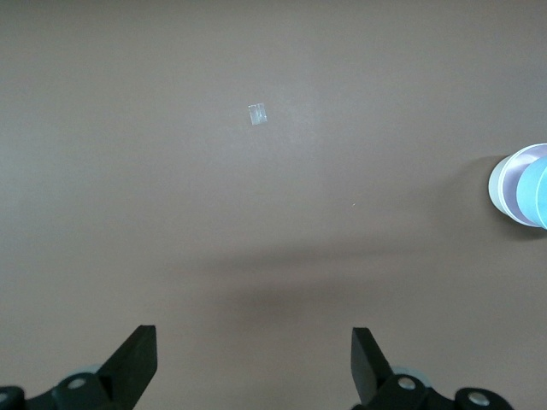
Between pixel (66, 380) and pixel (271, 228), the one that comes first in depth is pixel (66, 380).
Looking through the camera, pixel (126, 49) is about 509 mm away.
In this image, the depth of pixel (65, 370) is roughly 566 mm.
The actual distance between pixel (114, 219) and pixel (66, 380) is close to 476 mm.
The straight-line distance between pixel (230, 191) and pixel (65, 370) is 424 mm.
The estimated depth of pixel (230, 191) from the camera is 527 mm.
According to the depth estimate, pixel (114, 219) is 537 mm from the camera.
